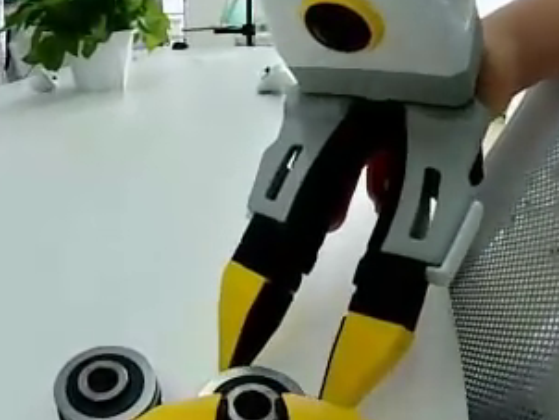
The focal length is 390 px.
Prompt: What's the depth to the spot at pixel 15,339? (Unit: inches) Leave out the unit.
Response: 6.2

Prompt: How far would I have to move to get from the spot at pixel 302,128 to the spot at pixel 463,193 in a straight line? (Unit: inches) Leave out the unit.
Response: 2.9

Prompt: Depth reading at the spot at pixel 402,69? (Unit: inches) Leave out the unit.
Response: 4.9

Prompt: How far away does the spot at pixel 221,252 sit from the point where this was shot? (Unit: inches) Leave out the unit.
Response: 9.5

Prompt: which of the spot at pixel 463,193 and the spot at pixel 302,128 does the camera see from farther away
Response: spot at pixel 302,128

